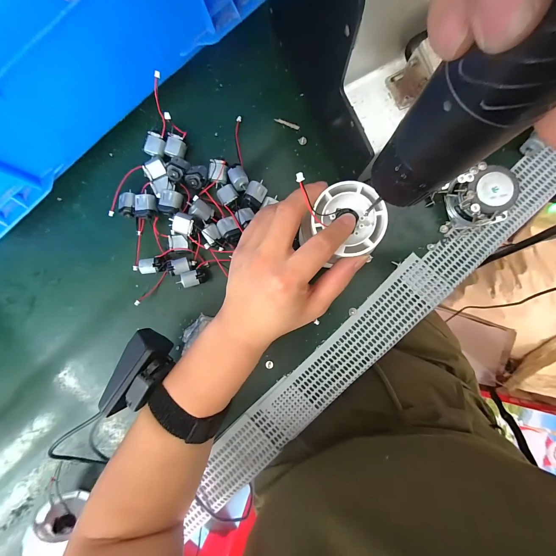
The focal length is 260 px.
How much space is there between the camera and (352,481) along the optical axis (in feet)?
0.586

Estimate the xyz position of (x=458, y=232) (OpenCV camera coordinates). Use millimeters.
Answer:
(183, -46, 262)

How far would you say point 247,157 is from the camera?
0.895ft

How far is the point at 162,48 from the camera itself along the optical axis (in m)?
0.229

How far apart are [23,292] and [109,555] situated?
0.271 meters

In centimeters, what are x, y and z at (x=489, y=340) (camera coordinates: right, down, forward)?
(63.9, 19.0, 78.2)

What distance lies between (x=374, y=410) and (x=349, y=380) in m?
0.058

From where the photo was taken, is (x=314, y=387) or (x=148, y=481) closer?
(x=148, y=481)

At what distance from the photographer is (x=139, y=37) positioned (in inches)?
8.33

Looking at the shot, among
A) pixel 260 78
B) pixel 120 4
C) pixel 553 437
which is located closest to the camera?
pixel 120 4

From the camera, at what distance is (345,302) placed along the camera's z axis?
0.271m

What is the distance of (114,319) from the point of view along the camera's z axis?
0.291m

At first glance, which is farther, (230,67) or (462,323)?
(462,323)

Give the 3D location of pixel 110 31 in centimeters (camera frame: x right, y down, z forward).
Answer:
(-12.7, -18.7, 19.6)

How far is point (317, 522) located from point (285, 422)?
11.2cm

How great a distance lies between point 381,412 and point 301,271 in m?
0.217

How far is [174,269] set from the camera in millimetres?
260

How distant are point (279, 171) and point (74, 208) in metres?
0.225

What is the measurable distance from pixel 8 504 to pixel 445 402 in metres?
0.561

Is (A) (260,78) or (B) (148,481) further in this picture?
(A) (260,78)

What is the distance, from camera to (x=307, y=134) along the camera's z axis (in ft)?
0.885

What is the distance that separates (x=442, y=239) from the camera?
0.865 ft

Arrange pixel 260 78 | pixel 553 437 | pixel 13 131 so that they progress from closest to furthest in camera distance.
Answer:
pixel 13 131, pixel 260 78, pixel 553 437
